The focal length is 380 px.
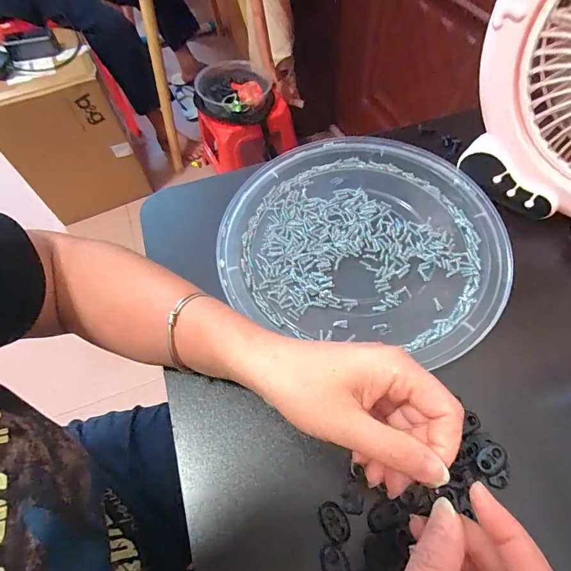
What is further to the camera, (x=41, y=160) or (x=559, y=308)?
(x=41, y=160)

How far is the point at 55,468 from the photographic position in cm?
21.5

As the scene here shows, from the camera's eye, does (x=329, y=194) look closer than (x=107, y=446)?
Yes

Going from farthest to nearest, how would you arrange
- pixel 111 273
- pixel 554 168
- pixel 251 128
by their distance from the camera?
pixel 251 128 > pixel 554 168 > pixel 111 273

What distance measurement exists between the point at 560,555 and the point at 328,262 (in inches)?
11.41

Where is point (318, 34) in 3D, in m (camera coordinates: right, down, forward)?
(0.113, -0.862, 1.318)

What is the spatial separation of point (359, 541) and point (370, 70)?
145.8 centimetres

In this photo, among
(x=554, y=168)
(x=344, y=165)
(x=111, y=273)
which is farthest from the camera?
(x=344, y=165)

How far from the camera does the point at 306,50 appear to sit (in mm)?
1365

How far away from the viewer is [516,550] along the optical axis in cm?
16.3

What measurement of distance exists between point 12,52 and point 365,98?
1.253 m

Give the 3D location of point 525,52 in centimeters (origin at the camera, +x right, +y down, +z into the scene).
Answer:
(18.2, -17.7, 29.2)

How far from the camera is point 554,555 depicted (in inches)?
11.73

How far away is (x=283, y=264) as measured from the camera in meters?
0.332

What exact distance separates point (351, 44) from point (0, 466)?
1.498 meters

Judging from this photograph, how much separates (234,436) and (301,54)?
1.414 metres

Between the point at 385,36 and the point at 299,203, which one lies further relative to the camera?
the point at 385,36

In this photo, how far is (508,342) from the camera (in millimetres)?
374

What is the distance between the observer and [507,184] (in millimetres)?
343

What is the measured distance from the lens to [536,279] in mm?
357

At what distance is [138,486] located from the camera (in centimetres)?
41.1

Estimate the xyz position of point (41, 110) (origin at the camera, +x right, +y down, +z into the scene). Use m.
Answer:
(-0.765, -0.549, 1.205)

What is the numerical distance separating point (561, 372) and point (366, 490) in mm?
225
